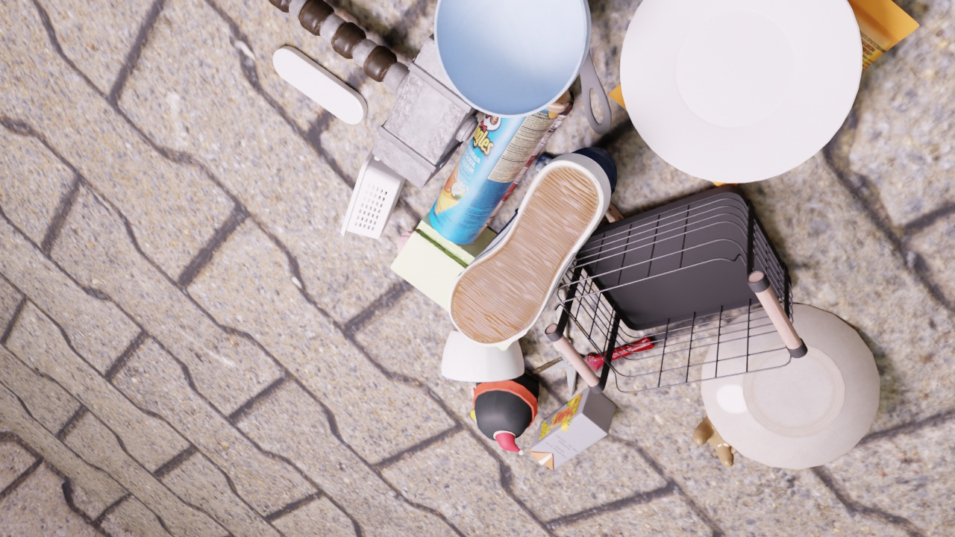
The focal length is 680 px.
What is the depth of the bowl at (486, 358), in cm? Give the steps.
Edges: (442, 354), (524, 367)
Physical size ~ 11.6 cm
Size in pixels = sqrt((524 - 442)**2 + (367 - 354)**2) = 83 px
Depth = focal length * physical size / size in pixels = 680 * 11.6 / 83 = 95.0 cm
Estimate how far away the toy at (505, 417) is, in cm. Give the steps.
Edges: (516, 377), (516, 452)
Physical size ~ 10.9 cm
Size in pixels = 452 - 377 = 75 px
Depth = focal length * physical size / size in pixels = 680 * 10.9 / 75 = 98.8 cm
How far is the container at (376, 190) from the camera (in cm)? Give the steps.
Edges: (372, 153), (341, 234)
Physical size ~ 11.3 cm
Size in pixels = sqrt((372 - 341)**2 + (234 - 153)**2) = 87 px
Depth = focal length * physical size / size in pixels = 680 * 11.3 / 87 = 88.3 cm
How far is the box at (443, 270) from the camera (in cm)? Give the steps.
Edges: (487, 226), (440, 306)
Physical size ~ 11.7 cm
Size in pixels = sqrt((487 - 440)**2 + (306 - 226)**2) = 93 px
Depth = focal length * physical size / size in pixels = 680 * 11.7 / 93 = 85.5 cm
